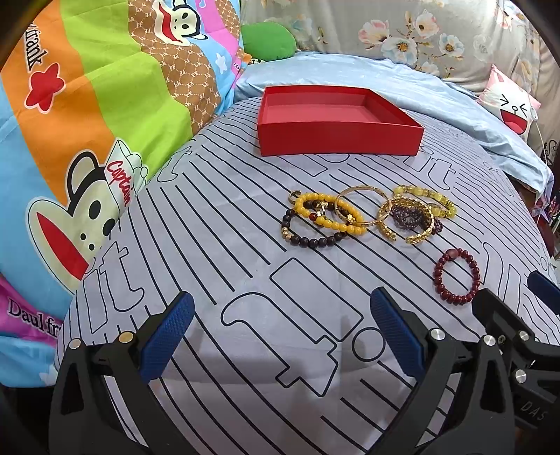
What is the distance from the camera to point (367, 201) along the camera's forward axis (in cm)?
22.1

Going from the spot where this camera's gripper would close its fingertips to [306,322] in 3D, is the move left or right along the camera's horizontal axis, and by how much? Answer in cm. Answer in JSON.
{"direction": "right", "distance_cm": 1.9}

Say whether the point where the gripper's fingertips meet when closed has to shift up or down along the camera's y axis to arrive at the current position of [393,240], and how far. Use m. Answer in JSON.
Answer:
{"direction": "up", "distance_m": 0.023}

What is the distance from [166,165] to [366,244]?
1.007ft

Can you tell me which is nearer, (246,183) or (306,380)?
(306,380)

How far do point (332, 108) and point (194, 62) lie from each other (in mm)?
326

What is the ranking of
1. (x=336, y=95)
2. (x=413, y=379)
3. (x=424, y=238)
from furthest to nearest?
(x=336, y=95)
(x=424, y=238)
(x=413, y=379)

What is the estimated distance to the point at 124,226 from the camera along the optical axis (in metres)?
0.217

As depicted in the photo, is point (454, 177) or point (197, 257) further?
point (454, 177)

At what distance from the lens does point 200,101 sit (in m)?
0.362

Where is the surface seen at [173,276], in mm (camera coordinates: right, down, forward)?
(-95, 44, 174)

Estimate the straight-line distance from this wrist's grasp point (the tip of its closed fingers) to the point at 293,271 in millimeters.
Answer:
44

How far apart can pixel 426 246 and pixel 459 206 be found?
0.340 feet

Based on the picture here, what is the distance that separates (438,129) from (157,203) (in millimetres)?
578

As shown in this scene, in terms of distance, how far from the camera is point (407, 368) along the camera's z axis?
6.2 cm

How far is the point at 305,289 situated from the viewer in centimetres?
16.2

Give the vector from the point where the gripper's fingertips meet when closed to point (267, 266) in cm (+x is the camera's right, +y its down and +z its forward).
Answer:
(-1.0, -0.2, 4.7)

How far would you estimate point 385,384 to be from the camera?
0.105 m

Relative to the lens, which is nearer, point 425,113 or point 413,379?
point 413,379

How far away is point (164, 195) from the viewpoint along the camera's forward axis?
0.248 meters

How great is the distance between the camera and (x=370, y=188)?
219 mm

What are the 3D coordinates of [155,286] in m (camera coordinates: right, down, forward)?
(-0.113, 0.053, 0.166)

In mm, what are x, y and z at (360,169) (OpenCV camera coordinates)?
(104, -74, 256)

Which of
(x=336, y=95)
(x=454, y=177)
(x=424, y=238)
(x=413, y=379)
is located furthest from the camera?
(x=336, y=95)

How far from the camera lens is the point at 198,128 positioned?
38.3 cm

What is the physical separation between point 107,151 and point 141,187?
8.5 centimetres

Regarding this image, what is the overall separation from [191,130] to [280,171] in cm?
23.0
